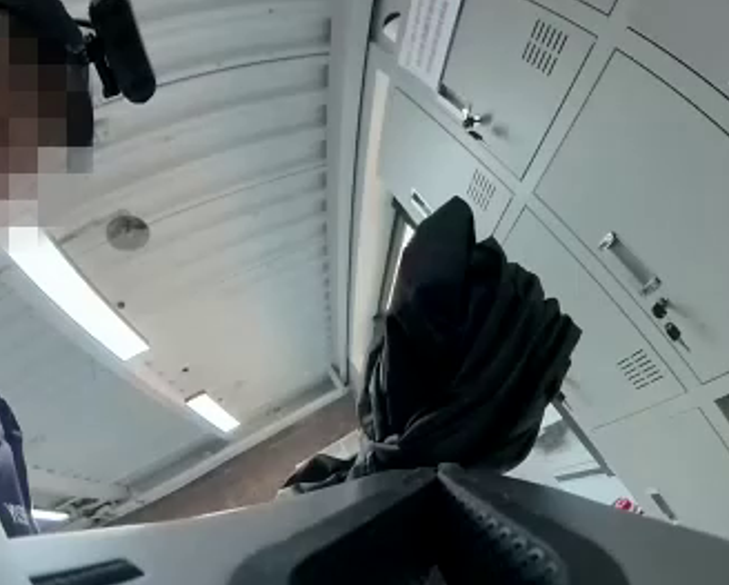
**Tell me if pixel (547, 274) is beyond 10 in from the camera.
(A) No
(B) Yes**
B

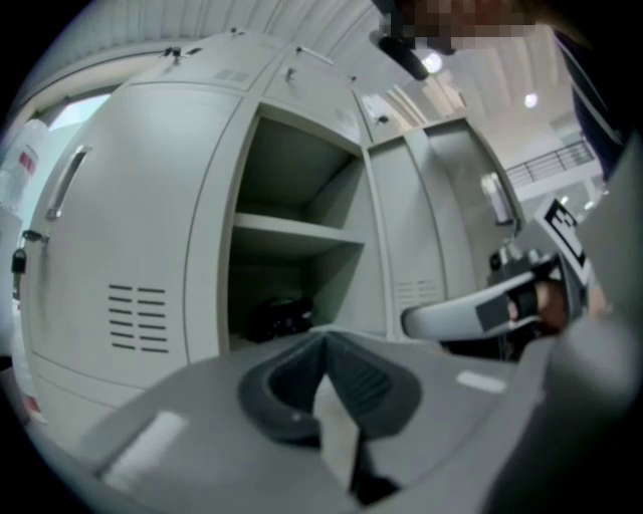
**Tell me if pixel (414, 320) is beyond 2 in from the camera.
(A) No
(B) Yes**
B

